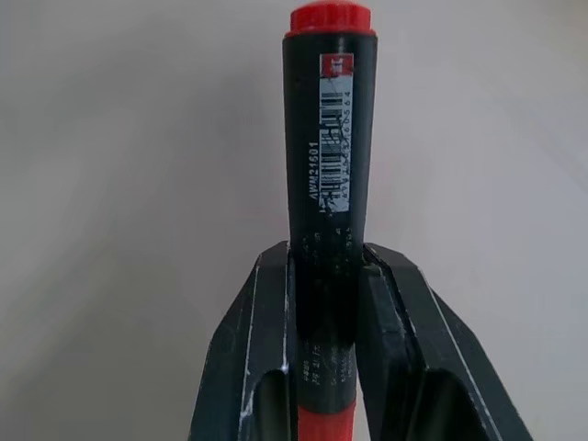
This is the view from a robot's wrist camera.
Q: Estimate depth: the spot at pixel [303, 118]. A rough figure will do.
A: 3 inches
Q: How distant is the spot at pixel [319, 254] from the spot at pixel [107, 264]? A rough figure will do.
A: 3 inches
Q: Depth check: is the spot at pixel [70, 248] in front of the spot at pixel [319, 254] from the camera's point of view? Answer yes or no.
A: No
